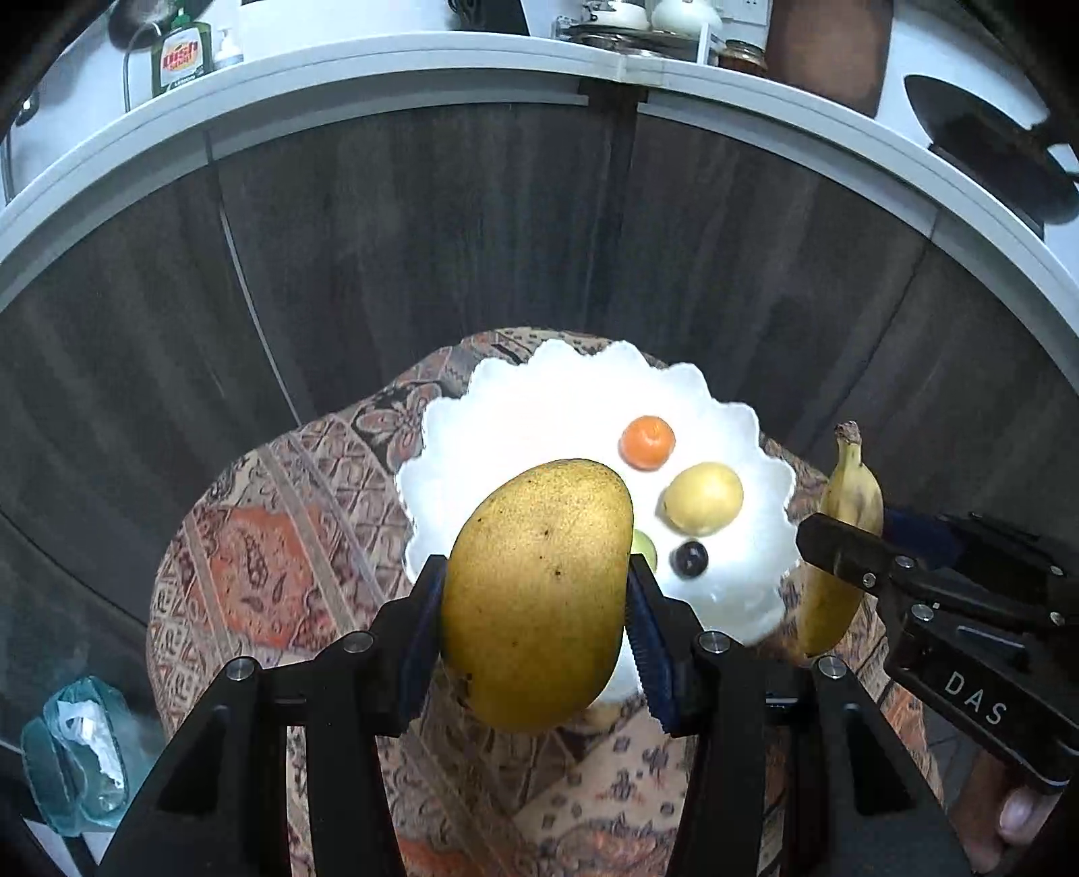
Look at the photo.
If someone denied that the mango is nearer the camera than the dark plum, would they be right or wrong?
Answer: wrong
First claim: the mango is nearer the camera than the dark plum. Second claim: the dark plum is nearer the camera than the mango. Which is true, the first claim or the second claim?
Answer: the first claim
